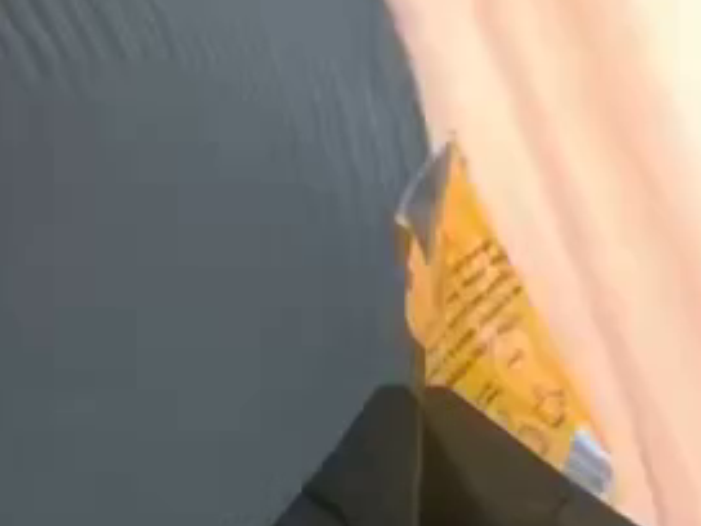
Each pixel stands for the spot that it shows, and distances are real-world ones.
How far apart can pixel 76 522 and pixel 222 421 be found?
1.31 inches

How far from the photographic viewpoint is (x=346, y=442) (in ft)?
0.281

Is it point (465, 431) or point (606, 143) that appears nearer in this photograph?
point (465, 431)

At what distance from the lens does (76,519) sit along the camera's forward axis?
0.511 feet

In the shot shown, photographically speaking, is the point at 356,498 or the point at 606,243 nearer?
the point at 356,498

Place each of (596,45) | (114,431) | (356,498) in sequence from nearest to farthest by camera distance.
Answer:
1. (356,498)
2. (114,431)
3. (596,45)

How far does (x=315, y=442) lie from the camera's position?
162 mm

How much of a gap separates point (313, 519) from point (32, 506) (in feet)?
0.352

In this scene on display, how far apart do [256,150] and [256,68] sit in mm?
17

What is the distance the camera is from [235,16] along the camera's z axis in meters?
0.170

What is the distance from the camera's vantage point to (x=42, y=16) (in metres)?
0.166

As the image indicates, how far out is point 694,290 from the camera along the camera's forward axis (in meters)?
0.176

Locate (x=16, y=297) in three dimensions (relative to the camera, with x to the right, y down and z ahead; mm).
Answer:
(-65, 7, 160)

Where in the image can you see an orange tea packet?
(498, 339)

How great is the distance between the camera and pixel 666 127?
0.179m

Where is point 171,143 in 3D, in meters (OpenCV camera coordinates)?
(-0.036, -0.024, 0.166)

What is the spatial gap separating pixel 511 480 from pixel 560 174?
0.110 meters

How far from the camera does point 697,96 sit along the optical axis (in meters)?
0.181
